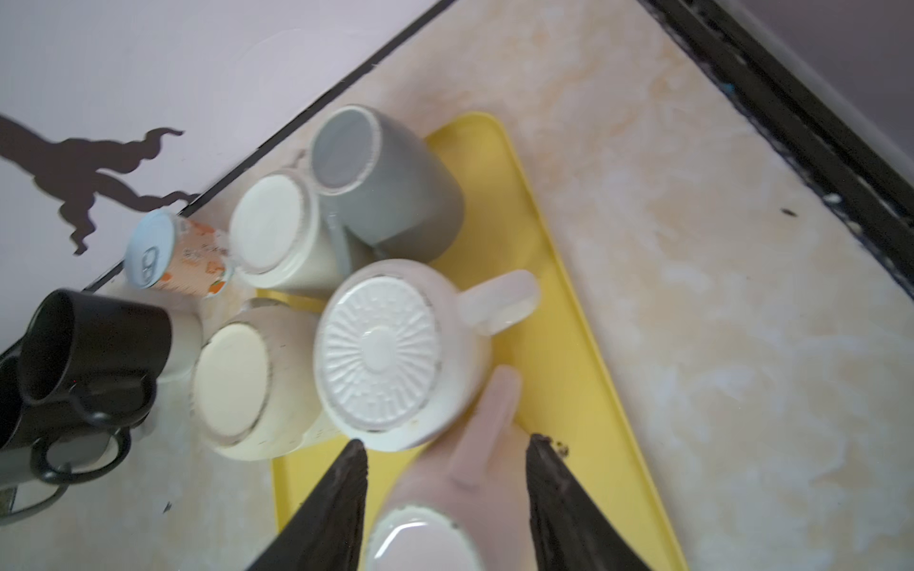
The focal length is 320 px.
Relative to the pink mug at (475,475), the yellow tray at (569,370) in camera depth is farther.
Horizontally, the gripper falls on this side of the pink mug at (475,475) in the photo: left
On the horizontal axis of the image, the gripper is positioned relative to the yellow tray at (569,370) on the left.
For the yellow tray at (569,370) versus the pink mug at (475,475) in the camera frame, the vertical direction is up.
